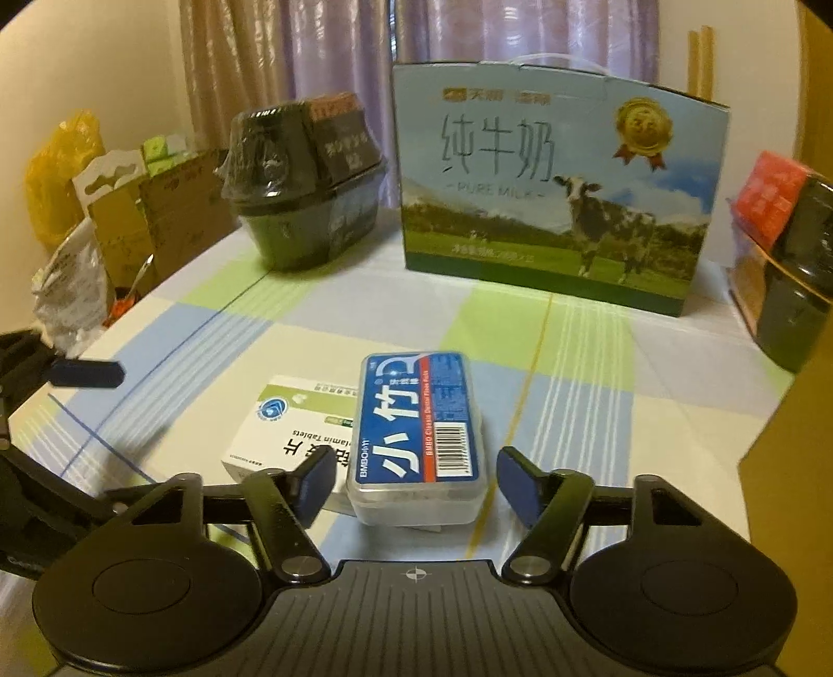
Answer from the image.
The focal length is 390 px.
Q1. Where would the brown cardboard box @ (172, 215) land, bottom or top, once the image is given a quarter-turn counterclockwise?
A1. bottom

Q2. If this image were displayed normally, would the part of the brown cardboard box @ (172, 215) show up on the right or left half?
A2. left

